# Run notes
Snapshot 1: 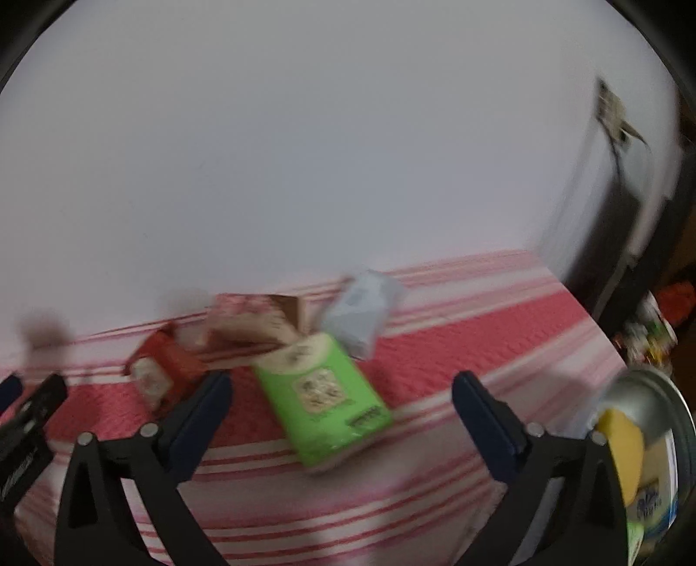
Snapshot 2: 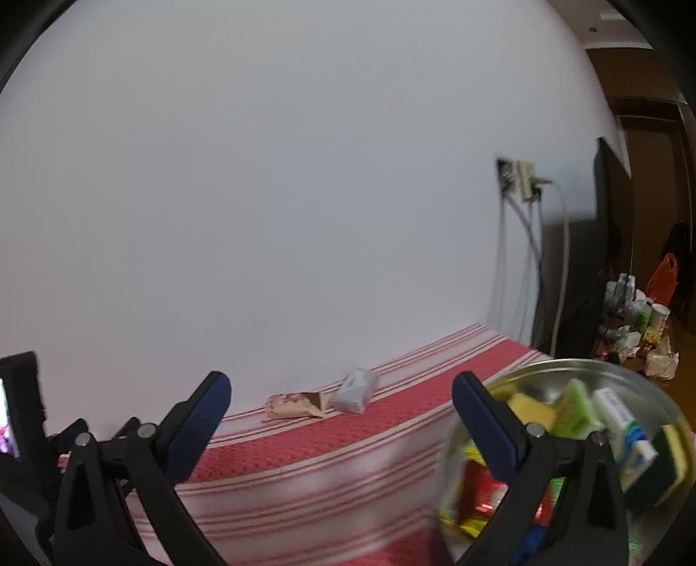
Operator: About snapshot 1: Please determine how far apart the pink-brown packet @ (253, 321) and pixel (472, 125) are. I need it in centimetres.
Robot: 20.1 cm
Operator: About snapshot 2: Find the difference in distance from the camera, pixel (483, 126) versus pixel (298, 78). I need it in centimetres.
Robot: Roughly 11.8 cm farther from the camera.
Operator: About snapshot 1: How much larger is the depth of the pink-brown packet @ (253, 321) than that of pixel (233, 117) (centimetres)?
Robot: It's 4.2 cm farther away.
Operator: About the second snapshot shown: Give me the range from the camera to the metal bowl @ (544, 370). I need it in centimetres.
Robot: 20.4 cm.
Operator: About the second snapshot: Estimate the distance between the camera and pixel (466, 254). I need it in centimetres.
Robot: I'd estimate 39.5 cm.
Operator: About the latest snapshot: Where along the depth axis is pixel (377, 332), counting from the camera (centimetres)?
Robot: The camera is 36.0 cm from pixel (377, 332).
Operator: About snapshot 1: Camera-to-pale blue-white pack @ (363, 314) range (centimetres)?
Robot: I'd estimate 14.9 cm.
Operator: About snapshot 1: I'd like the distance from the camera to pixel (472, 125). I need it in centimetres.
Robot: Somewhere near 14.7 cm.
